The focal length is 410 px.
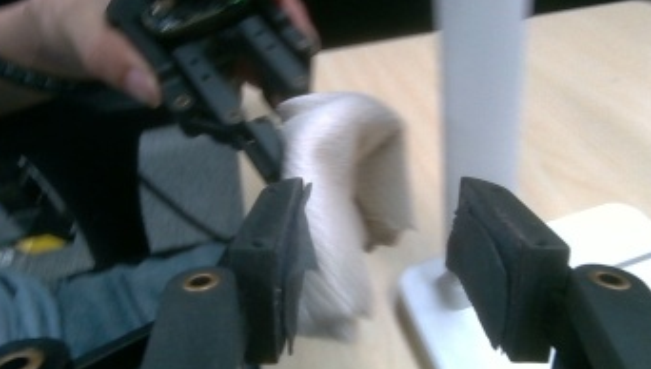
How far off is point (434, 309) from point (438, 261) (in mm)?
32

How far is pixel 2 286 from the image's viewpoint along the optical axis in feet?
0.829

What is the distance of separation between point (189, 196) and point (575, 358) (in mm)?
1240

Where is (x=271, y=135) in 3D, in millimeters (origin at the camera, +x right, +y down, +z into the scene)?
(-25, -22, 191)

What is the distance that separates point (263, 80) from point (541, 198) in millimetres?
223

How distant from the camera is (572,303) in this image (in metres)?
0.065

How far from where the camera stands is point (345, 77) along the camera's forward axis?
0.467 metres

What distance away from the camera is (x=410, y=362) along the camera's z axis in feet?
0.732

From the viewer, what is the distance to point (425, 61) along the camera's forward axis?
479mm

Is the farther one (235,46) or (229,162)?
(229,162)

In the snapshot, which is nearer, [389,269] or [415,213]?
[389,269]

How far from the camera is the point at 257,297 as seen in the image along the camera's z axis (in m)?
0.071

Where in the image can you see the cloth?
(341, 158)

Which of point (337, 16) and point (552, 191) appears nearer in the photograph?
point (552, 191)

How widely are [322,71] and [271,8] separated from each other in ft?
0.930

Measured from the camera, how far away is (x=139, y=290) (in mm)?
302

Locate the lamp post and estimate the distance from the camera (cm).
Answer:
[482,69], 16.9 cm

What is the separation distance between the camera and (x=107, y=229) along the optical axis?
1.464ft

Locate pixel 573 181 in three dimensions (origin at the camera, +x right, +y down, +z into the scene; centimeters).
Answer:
(19.3, -0.2, 31.1)
